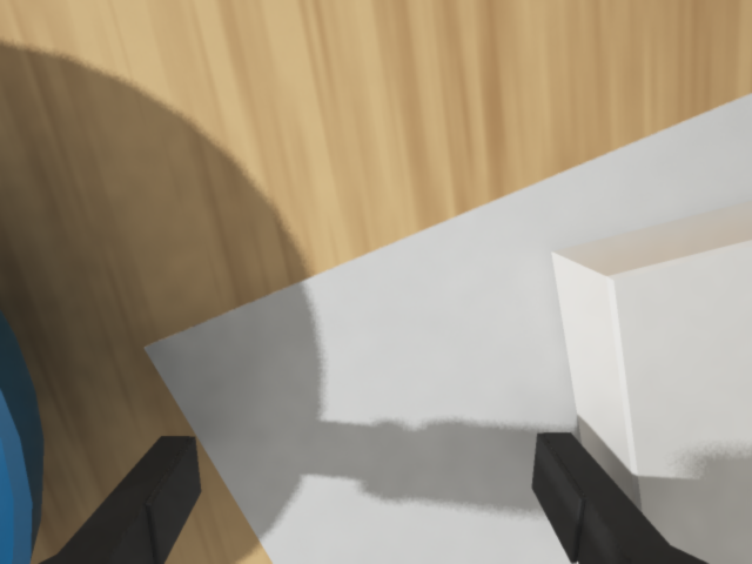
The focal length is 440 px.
[request] How far from the tips of my gripper is pixel [408, 120]? Reply in plain English.
[reply] It measures 0.080 m.
[request] How much further along its pointing direction must the tool tip go to reach the level of pixel [74, 383]? Reply in plain English.
[reply] 0.012 m.
[request] How much should the end effector move right or left, up or down, and forward or back to get to pixel [357, 253]? Reply in plain English.
[reply] 0.002 m to the left, 0.048 m up and 0.012 m forward to reach pixel [357, 253].
[request] Work out how far left or right pixel [74, 383] is from the claw. Reply in plain English.
[reply] Roughly 0.074 m to the left for pixel [74, 383].
